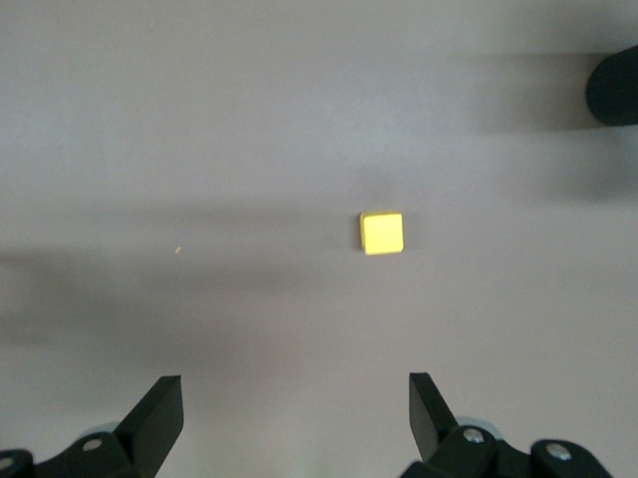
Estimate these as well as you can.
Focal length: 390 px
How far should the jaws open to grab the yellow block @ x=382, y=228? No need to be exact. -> 5 centimeters
